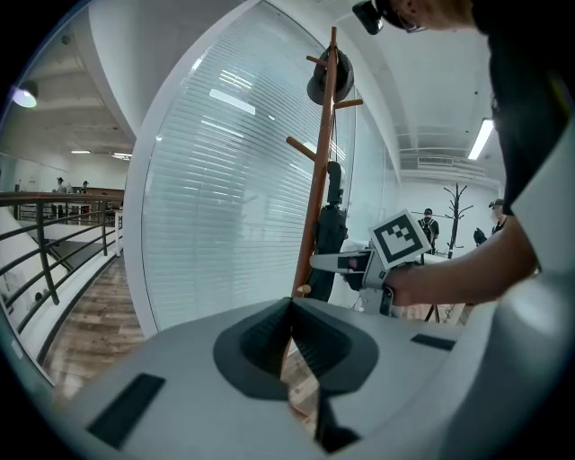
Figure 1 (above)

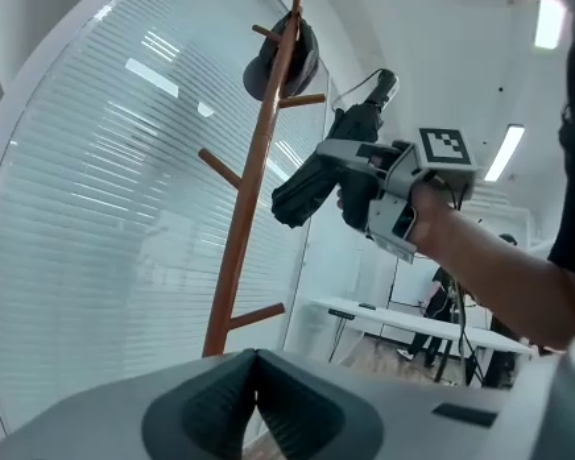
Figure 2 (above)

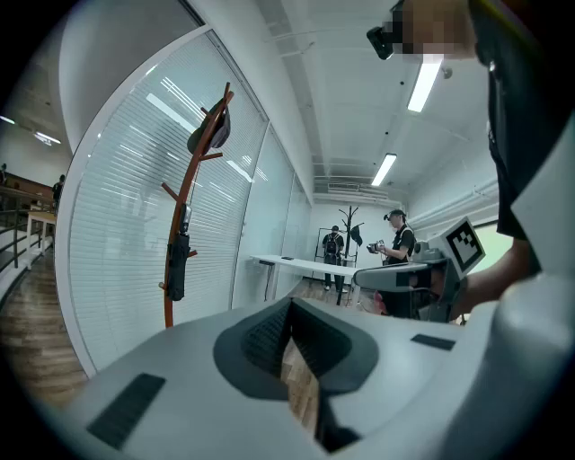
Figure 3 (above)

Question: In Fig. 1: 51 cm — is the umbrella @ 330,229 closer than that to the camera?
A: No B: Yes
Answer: B

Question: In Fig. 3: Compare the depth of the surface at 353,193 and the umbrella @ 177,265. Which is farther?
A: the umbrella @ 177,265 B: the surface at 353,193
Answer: B

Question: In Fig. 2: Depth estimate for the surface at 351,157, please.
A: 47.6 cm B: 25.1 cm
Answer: B

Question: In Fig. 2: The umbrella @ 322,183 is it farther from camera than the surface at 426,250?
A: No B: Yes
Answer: B

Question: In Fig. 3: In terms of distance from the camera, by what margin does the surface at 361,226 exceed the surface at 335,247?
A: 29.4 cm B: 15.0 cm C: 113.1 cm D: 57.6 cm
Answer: D

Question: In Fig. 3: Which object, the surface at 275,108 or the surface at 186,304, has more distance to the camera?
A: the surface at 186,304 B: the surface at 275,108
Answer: B

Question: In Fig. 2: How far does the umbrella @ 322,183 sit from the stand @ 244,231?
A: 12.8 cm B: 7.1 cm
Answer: A

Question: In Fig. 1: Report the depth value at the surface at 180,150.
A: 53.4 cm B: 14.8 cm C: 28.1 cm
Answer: C

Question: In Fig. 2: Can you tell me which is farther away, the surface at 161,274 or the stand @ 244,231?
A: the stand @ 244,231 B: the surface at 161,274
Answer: B

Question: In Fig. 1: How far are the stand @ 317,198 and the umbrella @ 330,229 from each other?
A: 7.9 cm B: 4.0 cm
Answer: A

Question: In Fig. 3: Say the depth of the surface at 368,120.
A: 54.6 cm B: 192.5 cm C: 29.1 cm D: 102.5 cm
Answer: B

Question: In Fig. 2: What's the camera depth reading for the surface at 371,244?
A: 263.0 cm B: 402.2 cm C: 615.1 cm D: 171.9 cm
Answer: A

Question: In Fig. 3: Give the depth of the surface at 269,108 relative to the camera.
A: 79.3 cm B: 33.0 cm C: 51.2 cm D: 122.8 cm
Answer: D

